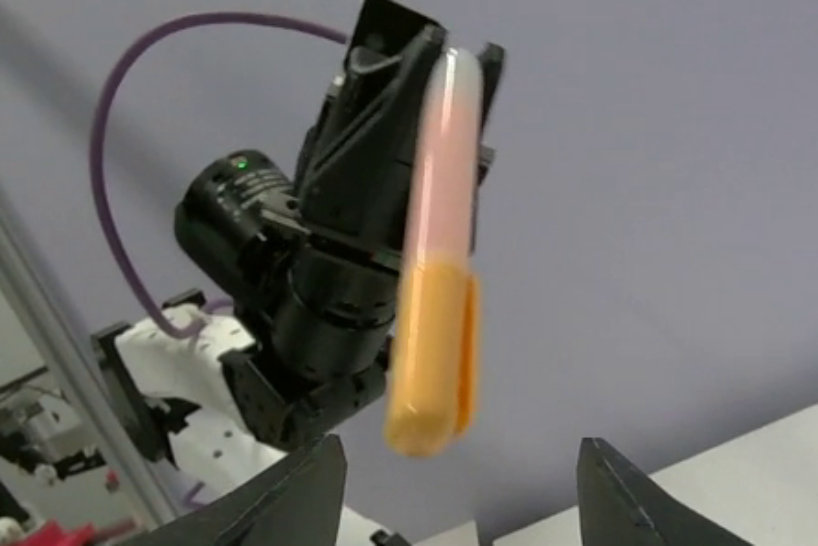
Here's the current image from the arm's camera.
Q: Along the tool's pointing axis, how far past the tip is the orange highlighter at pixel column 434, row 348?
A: That'd be 2.2 centimetres.
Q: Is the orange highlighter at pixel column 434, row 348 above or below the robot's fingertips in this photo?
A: The orange highlighter at pixel column 434, row 348 appears above the robot's fingertips in the photo.
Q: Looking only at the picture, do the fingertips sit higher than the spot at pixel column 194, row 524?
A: Yes.
